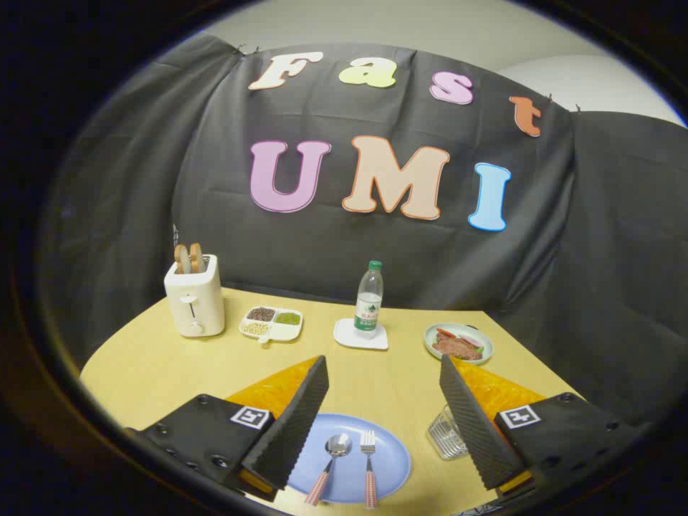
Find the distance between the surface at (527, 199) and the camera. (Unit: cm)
75.1 cm
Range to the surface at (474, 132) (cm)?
69.3 cm
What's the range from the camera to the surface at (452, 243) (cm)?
80.1 cm
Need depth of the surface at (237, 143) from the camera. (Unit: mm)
703 mm
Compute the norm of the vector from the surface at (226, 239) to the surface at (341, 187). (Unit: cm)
46.5 cm
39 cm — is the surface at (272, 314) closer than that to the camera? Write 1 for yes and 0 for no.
0
